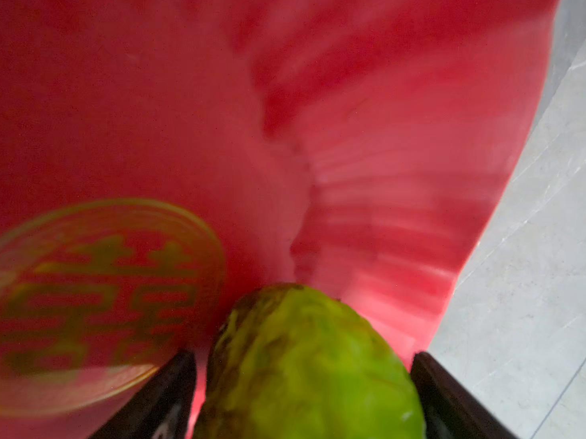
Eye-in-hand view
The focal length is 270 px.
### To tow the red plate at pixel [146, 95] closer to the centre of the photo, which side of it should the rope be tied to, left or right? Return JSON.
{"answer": "right"}

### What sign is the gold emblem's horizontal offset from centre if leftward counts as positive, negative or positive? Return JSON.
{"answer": "positive"}

